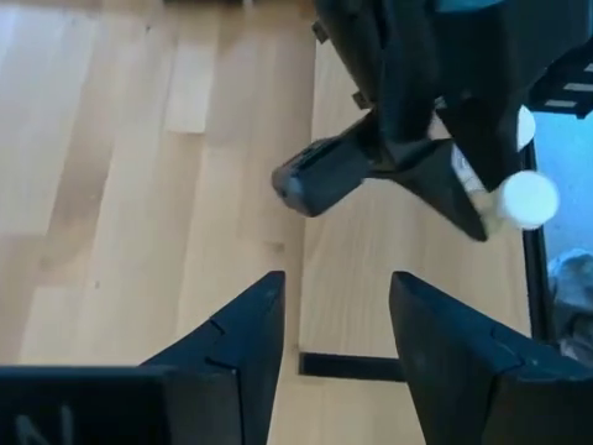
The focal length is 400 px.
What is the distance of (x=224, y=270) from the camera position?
1.290 feet

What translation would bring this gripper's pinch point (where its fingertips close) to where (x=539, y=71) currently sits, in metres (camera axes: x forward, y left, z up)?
(0.037, -0.079, 0.076)

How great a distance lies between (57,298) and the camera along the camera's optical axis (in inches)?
14.99

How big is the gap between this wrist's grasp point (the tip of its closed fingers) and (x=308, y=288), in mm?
242

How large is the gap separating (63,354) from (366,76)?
14.13 inches

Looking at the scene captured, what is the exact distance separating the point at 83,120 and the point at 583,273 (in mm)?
1121

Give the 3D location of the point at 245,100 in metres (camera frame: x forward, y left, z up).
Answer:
(0.448, 0.057, 0.136)

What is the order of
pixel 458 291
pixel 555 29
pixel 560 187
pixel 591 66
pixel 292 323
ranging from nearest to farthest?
pixel 555 29
pixel 458 291
pixel 292 323
pixel 591 66
pixel 560 187

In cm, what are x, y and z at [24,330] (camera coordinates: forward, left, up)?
(37.1, 25.5, -10.1)

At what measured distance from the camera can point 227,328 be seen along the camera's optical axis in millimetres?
72

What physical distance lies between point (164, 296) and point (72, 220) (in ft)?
0.411

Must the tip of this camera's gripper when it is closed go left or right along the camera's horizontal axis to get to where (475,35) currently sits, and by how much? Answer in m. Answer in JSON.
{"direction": "right", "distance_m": 0.053}

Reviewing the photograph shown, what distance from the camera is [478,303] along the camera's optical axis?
13.63 inches

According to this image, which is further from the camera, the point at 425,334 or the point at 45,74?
the point at 45,74

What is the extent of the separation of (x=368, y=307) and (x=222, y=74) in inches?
11.98

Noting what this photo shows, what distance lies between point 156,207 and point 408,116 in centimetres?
29.7

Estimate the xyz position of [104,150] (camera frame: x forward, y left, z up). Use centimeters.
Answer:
(42.7, 20.5, 7.7)

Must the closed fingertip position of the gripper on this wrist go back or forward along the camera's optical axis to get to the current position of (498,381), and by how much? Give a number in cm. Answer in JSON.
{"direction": "back", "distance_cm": 5.2}

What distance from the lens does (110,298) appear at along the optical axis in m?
0.382

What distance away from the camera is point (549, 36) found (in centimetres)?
14.3

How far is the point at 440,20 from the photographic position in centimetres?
14.9

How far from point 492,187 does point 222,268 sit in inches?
10.09

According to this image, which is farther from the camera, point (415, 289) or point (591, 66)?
point (591, 66)

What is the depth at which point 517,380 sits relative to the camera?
5.5 cm

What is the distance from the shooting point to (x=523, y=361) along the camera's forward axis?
0.203 ft

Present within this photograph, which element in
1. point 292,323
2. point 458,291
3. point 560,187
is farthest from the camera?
point 560,187

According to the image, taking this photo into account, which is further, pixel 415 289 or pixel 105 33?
pixel 105 33
